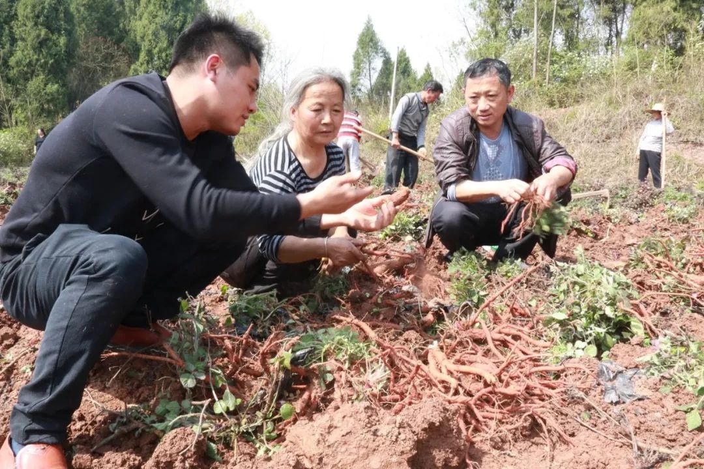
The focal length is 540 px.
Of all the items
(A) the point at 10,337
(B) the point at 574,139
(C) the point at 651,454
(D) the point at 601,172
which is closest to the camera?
(C) the point at 651,454

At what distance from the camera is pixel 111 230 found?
1.88 metres

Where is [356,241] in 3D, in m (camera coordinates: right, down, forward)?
(0.02, 0.04, 2.81)

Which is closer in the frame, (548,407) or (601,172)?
(548,407)

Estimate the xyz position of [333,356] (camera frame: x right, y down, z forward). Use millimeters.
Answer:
(-69, 451, 2010)

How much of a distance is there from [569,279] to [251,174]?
1718mm

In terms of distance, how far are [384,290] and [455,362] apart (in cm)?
73

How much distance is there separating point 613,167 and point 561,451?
34.7ft

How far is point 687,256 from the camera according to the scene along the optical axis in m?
3.13

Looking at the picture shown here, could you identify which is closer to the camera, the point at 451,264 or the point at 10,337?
the point at 10,337

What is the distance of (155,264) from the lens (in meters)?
2.05

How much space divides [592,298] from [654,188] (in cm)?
533

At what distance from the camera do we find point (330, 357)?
202 cm

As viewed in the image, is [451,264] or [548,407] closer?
[548,407]

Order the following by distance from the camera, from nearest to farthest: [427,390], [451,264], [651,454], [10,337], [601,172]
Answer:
1. [651,454]
2. [427,390]
3. [10,337]
4. [451,264]
5. [601,172]

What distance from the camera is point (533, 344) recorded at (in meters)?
2.29

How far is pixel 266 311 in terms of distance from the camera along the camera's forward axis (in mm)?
2561

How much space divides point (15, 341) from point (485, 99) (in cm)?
271

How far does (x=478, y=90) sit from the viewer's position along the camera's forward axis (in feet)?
10.4

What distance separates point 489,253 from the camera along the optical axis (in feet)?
11.8

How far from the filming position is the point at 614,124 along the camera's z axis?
13.0 metres

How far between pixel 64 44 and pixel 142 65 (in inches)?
188

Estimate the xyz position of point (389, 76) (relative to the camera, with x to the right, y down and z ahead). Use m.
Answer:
(2.71, -11.45, 39.41)
